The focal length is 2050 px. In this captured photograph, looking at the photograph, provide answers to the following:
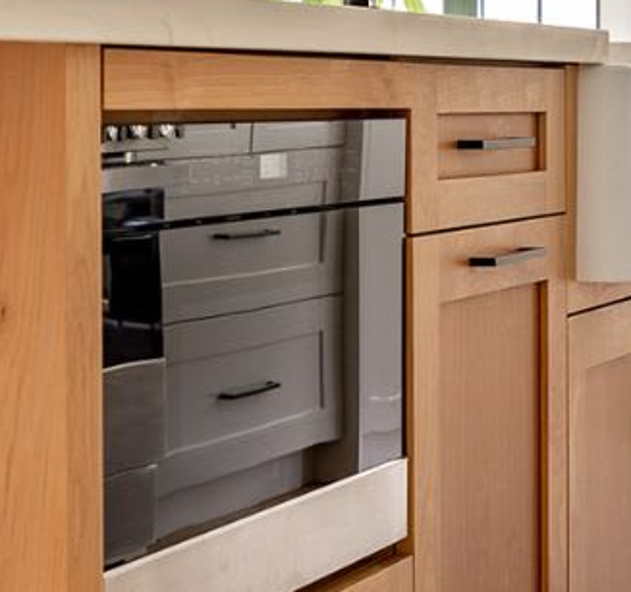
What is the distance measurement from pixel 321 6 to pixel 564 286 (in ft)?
2.41

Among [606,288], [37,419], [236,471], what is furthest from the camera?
[606,288]

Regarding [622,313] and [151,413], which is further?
[622,313]

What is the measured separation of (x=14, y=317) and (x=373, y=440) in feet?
1.81

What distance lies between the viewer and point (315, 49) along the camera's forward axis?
5.44 feet

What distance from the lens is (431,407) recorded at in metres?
1.97

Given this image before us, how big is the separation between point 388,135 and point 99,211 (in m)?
0.52

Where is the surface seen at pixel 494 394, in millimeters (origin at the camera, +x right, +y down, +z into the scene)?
(188, 103, 2146)

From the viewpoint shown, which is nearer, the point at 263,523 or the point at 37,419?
the point at 37,419

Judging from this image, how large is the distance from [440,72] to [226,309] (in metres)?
0.50

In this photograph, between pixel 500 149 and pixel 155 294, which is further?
pixel 500 149

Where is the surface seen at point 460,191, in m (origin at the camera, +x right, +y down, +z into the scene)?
(0.14, -0.10, 2.04)

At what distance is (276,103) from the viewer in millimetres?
1644

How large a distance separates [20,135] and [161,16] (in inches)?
5.3

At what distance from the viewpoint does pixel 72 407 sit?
1374 mm

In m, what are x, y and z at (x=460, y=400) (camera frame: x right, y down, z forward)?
(0.15, 0.10, 2.06)

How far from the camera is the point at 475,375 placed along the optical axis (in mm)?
2098

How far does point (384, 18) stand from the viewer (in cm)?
178

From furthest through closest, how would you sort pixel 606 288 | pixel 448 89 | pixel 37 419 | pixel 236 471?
pixel 606 288
pixel 448 89
pixel 236 471
pixel 37 419

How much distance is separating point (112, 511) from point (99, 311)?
0.48 ft

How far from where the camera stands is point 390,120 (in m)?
1.87

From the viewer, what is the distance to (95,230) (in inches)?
54.7

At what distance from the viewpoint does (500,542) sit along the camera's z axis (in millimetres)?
2160
